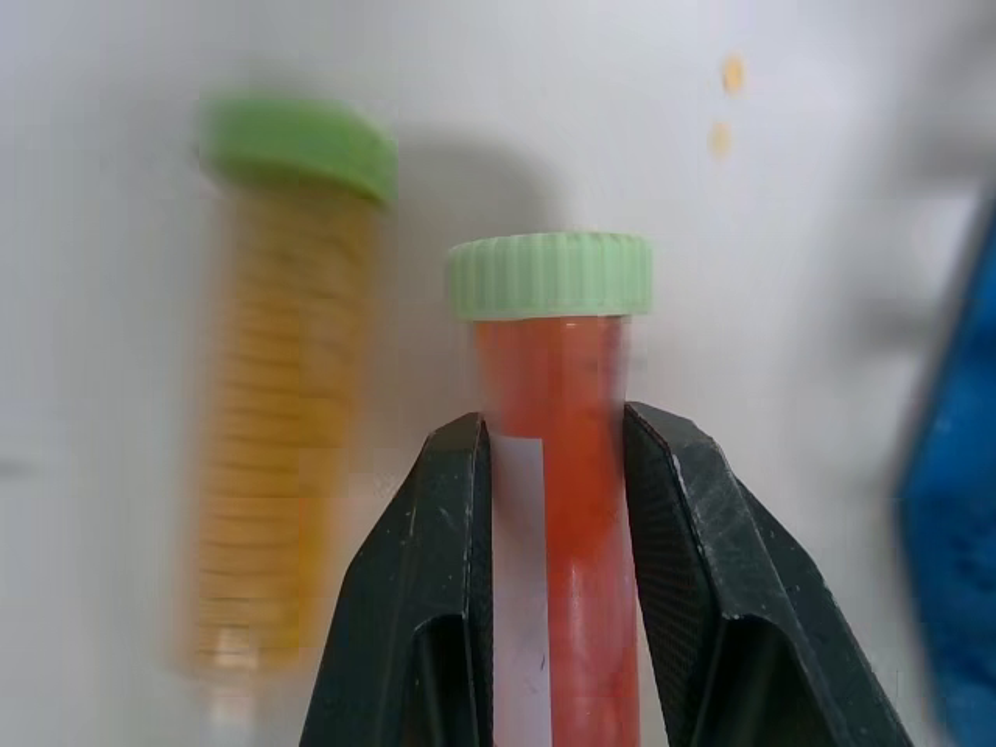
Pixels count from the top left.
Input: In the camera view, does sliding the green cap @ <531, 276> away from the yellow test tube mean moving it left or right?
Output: right
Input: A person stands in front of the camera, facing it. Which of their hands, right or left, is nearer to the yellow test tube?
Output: right
